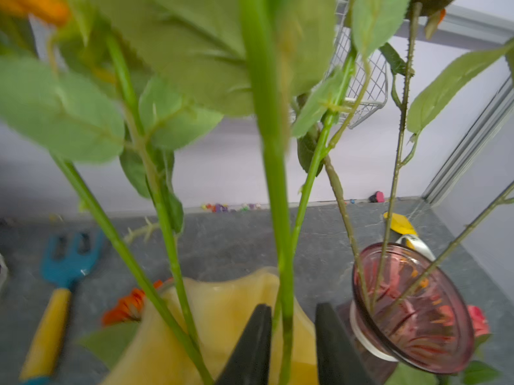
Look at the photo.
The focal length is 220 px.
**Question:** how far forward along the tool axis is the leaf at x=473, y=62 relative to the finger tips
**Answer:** 11.7 centimeters

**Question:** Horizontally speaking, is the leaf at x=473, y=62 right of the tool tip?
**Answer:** yep

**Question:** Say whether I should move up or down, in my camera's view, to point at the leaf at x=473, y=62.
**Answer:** up

